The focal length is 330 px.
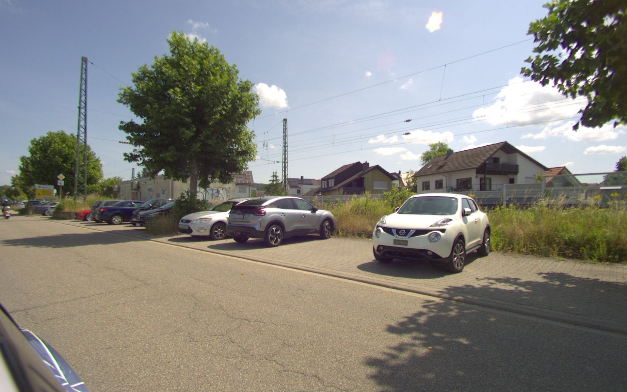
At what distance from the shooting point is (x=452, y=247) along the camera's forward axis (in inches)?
239

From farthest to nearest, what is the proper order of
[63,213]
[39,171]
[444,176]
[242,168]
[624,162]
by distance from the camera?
[444,176] > [39,171] > [624,162] > [63,213] > [242,168]

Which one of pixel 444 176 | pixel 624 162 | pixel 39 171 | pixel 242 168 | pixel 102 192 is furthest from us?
pixel 444 176

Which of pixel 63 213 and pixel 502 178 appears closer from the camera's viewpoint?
pixel 63 213

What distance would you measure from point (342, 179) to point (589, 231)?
42.9 meters

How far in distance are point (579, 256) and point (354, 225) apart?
6.77 metres

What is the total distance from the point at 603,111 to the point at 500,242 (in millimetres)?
4147

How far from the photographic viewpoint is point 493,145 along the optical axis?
43.5m

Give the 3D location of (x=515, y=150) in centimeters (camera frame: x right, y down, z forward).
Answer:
(2681, -563, 4227)

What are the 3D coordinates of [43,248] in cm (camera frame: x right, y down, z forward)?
(-855, 168, 1053)

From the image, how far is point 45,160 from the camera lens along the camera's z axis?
35.3m

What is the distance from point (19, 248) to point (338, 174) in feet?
144

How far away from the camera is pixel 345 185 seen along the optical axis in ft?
156

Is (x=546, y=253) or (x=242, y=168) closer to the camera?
(x=546, y=253)

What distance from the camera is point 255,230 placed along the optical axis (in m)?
9.49

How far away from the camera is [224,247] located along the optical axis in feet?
33.6

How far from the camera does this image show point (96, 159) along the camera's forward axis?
40.4m

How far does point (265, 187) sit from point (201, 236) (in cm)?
5960

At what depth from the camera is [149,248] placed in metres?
10.4

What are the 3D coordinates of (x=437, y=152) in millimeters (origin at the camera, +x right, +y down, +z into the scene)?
(24384, -7903, 61696)

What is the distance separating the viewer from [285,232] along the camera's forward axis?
10262mm

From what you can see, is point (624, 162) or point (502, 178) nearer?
point (624, 162)

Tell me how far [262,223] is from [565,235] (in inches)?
318
